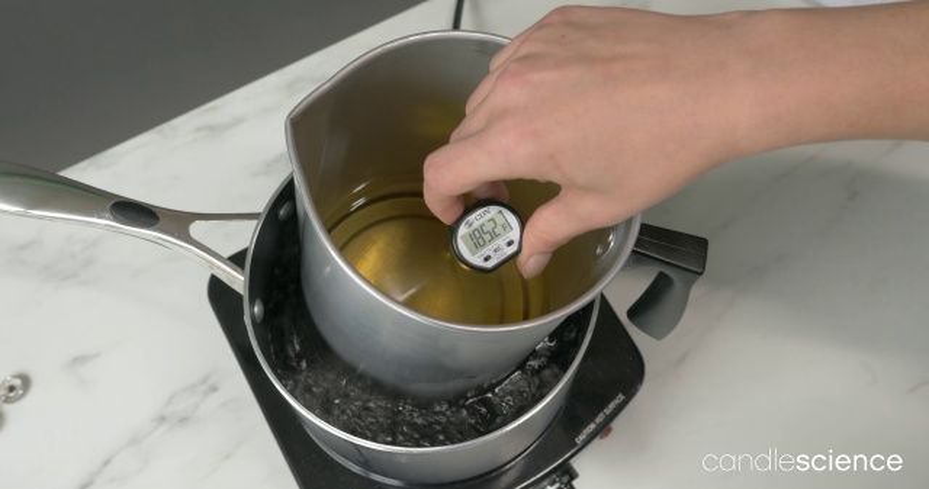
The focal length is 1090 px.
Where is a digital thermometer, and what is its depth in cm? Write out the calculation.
Pixel: (486, 235)
Edges: (456, 256), (517, 215)
Span in the image = sqrt((517 - 456)^2 + (256 - 215)^2) = 73 px
True span ≈ 3.0 cm
Distance = focal length * true span / span in the image = 1090 * 3.0 / 73 = 44.8 cm
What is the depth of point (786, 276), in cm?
54.3
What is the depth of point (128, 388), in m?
0.49
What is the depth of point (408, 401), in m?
0.47
